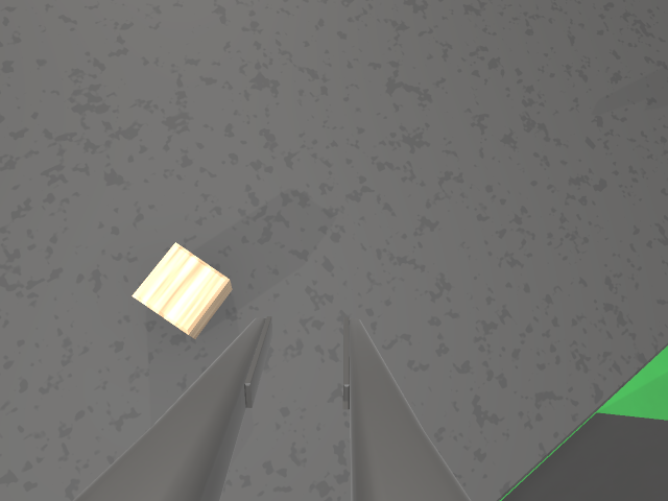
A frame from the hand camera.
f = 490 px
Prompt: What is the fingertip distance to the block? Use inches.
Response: 3.4

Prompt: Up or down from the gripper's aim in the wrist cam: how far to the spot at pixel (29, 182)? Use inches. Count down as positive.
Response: -0.8

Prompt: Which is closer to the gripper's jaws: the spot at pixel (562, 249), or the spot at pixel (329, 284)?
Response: spot at pixel (329, 284)

